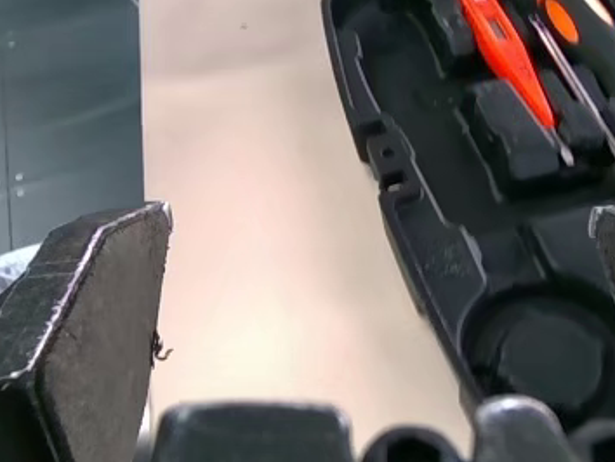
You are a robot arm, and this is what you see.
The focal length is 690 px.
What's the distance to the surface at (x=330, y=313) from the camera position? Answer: about 21.5 centimeters
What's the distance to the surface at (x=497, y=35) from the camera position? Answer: about 23.4 centimeters
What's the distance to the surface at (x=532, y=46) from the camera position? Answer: about 23.9 centimeters
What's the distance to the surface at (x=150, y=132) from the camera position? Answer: about 27.9 centimeters
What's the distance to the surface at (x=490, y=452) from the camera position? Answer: about 5.3 centimeters
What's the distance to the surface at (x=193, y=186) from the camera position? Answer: about 25.7 centimeters
